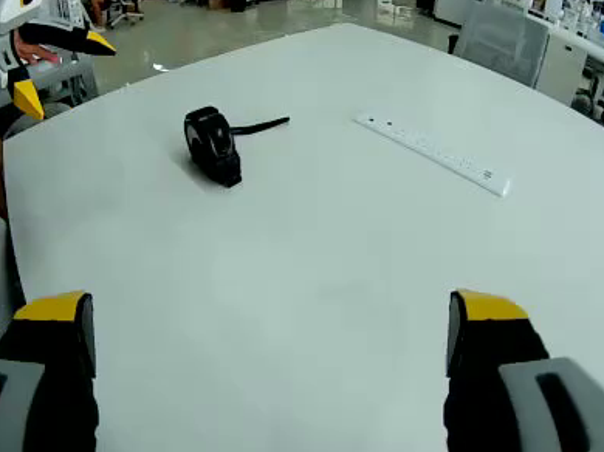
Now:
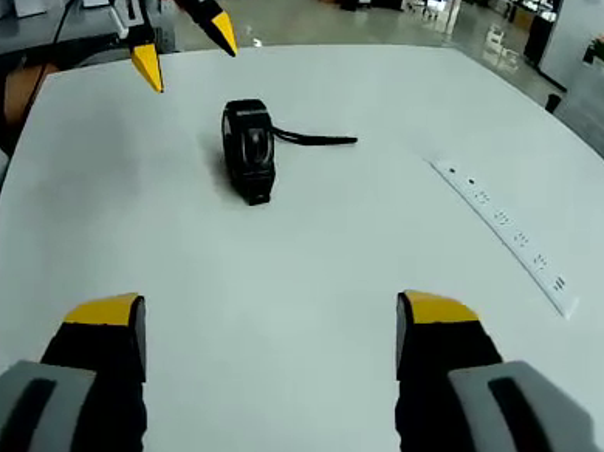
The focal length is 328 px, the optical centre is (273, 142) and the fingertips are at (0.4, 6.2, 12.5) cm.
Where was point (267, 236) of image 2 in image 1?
[245, 217]
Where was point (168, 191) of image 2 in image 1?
[154, 201]
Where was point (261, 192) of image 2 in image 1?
[234, 174]
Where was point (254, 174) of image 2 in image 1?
[225, 161]
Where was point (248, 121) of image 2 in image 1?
[209, 123]
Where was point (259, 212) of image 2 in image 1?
[234, 197]
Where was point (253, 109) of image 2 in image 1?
[209, 113]
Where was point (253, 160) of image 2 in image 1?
[221, 151]
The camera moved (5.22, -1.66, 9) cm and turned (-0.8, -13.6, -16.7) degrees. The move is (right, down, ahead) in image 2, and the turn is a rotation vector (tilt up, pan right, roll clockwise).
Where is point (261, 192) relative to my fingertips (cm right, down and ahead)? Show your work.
Same point in image 1: (234, 174)
Lens distortion: small
With the camera's turn undone = (234, 174) rotated by (0.8, 13.6, 16.7) degrees = (304, 168)
Disparity in x = 304 − 261 = 43 px
Pixels from centre = 304 − 273 = 31 px
Depth = (focal length × move right − pixels from centre × move ahead) / disparity = (328 × 5.22 − 31 × 9) / 43 = (1712.16 − 279) / 43 = 1433.16 / 43 = 33.3 cm
Right of the camera = (x − centre x) × depth / focal length = (261 − 273) × 33.3 / 328 = -1.2 cm
Down from the camera = (y − centre y) × depth / focal length = (192 − 142) × 33.3 / 328 = 5.1 cm
From the fingertips = (right, down, depth) − fingertips = (-1.2, 5.1, 33.3) − (0.4, 6.2, 12.5) = (-1.6, -1.1, 20.8) cm
If I closed now, would that point be between the fingertips? no
